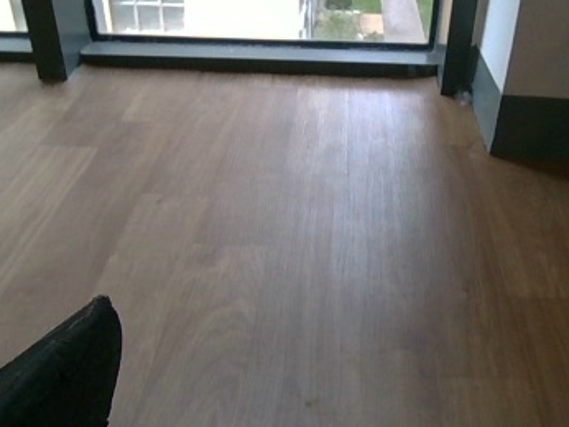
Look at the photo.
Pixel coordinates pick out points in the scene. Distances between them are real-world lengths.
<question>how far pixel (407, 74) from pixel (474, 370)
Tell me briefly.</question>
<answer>Looks like 85.5 cm.</answer>
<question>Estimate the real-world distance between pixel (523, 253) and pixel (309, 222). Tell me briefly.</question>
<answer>I get 30.2 cm.</answer>
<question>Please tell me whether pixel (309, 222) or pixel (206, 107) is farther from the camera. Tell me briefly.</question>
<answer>My answer is pixel (206, 107).</answer>
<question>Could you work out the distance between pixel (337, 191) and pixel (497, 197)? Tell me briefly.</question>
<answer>Straight line: 24.8 cm.</answer>
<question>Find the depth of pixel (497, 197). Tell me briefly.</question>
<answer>Maybe 100.1 cm.</answer>
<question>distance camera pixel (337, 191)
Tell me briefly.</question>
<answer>Somewhere near 103.3 cm.</answer>
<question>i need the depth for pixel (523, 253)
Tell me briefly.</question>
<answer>About 88.3 cm.</answer>
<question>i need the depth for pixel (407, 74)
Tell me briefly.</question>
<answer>Pixel (407, 74) sits about 142.7 cm away.</answer>
